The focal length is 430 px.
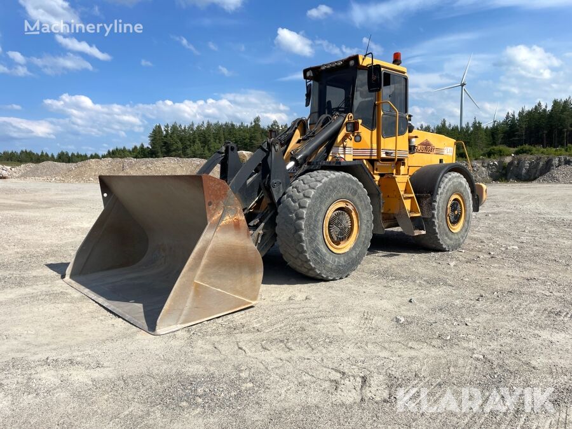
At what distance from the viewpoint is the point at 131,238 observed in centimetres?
600

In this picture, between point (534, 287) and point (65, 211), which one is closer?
point (534, 287)

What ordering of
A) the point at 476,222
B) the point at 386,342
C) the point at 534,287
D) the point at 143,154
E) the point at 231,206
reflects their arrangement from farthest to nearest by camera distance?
1. the point at 143,154
2. the point at 476,222
3. the point at 534,287
4. the point at 231,206
5. the point at 386,342

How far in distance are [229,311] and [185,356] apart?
0.91m

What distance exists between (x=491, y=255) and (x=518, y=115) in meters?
72.3

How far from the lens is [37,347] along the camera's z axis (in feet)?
11.4

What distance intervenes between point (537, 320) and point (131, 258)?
4.96 m

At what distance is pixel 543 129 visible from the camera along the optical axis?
64.2m

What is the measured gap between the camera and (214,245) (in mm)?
4035

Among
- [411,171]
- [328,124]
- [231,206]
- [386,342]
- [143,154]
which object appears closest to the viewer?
[386,342]

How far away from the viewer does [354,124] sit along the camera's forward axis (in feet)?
20.3

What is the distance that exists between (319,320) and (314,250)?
1100 mm

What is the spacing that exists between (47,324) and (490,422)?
3728 mm

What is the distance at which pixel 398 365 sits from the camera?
10.4 feet

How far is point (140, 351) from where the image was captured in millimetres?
3383

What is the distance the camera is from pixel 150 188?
5039 mm

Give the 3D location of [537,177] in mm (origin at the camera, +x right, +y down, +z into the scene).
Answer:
(23250, -3468, 39375)

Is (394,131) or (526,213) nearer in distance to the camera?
(394,131)

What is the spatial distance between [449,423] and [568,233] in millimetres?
8124

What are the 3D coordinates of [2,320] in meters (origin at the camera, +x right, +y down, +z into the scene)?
(-2.69, 1.01, 4.05)

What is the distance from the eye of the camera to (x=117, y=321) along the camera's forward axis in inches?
159

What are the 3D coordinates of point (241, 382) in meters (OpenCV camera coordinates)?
(-0.30, 1.15, 2.93)

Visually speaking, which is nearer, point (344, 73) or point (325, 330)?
point (325, 330)
